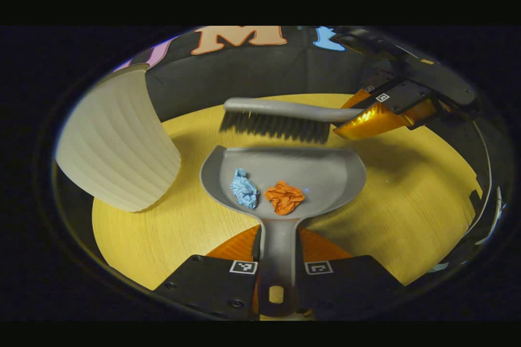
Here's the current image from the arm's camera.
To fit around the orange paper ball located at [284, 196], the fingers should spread 0.038 metres.
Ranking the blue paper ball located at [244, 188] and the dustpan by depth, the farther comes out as the dustpan.
